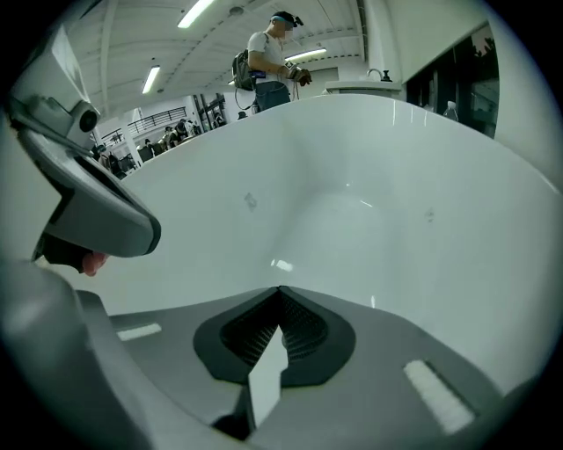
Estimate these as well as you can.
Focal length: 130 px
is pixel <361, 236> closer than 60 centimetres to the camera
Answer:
yes
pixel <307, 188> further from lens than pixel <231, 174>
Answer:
yes
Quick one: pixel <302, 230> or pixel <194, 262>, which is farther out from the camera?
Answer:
pixel <302, 230>
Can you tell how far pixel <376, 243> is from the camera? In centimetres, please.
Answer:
42
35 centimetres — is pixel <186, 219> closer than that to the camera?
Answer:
yes
